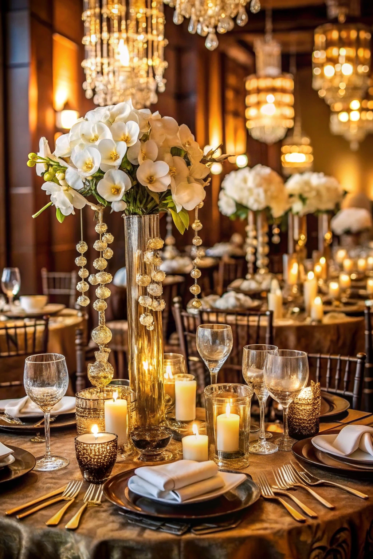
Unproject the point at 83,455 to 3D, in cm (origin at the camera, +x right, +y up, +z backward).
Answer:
(-21, -35, -132)

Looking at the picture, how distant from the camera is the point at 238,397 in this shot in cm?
146

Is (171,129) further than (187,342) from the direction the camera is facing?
No

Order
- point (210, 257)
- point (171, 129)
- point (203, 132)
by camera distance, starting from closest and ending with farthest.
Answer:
point (171, 129) → point (210, 257) → point (203, 132)

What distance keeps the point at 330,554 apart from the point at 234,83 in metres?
10.9

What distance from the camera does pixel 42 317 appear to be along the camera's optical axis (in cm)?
337

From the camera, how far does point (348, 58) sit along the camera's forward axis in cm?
707

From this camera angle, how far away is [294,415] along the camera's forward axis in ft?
5.29

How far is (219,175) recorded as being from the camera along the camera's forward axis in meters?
10.5

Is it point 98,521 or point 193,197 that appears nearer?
point 98,521

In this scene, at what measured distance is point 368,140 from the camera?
14.2 meters

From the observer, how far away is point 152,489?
1202 millimetres

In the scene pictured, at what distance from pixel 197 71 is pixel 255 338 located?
7.03 meters

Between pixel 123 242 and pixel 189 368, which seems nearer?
pixel 189 368

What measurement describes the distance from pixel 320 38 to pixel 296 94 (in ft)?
23.3

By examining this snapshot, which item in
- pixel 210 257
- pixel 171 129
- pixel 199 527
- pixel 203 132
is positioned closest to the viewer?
pixel 199 527

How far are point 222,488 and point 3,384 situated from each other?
157 centimetres

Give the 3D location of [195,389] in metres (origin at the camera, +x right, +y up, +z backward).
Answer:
(0.02, -0.28, -1.66)

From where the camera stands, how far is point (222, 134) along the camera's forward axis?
10742 millimetres

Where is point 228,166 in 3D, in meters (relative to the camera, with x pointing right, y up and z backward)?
(0.71, 1.90, -10.97)

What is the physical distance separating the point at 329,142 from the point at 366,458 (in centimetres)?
1363

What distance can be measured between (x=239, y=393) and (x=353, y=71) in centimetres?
645

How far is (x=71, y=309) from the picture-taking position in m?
4.34
